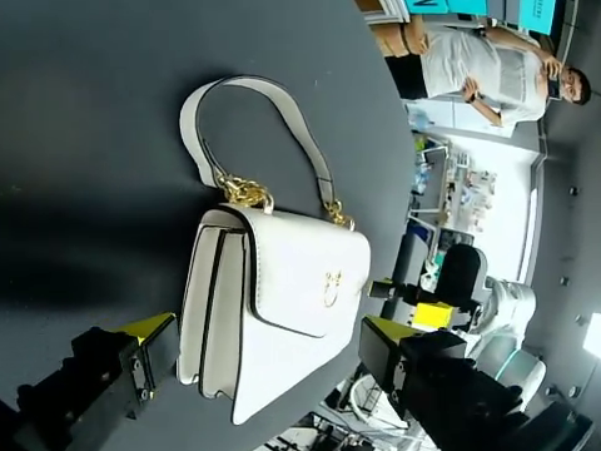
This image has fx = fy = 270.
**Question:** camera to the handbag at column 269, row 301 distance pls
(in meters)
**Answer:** 0.140 m

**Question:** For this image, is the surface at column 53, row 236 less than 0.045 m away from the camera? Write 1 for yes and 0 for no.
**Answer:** 0

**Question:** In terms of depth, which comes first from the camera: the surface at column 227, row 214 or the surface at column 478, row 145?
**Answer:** The surface at column 227, row 214

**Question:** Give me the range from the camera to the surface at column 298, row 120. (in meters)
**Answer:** 0.205 m

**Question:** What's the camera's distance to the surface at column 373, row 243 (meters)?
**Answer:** 0.495 m

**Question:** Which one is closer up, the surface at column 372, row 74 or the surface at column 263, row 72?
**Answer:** The surface at column 263, row 72

